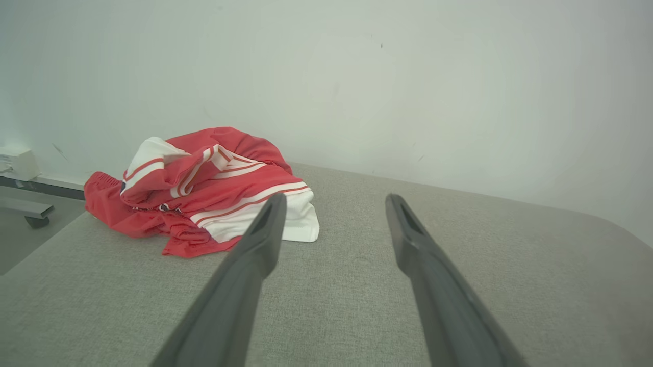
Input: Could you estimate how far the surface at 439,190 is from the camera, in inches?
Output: 20.0 in
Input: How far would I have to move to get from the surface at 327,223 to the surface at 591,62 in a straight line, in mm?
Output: 753 mm
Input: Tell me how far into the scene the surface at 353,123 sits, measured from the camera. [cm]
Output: 63.9 cm
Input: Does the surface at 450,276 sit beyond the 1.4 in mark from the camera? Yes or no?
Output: Yes
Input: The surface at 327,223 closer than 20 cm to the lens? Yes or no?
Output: No
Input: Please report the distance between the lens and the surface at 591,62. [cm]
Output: 56.1 cm
